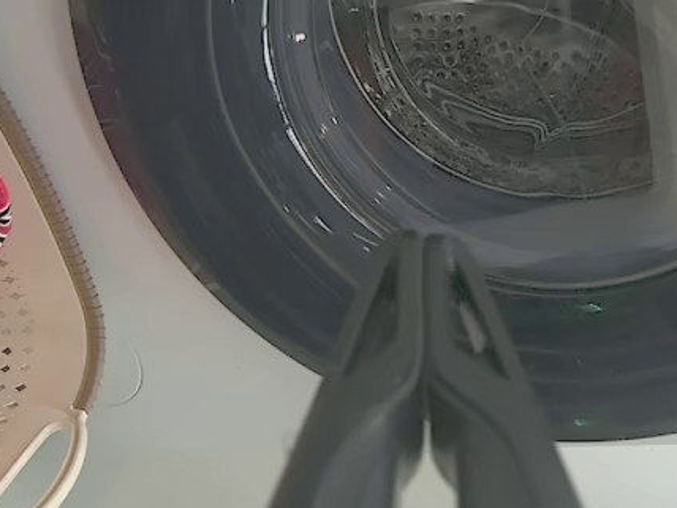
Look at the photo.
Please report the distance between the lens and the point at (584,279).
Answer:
39.3cm
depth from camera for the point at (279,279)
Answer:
41.3cm
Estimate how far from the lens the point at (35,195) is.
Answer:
40.2cm
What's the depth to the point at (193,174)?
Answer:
39.1cm
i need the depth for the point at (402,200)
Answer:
43.3cm
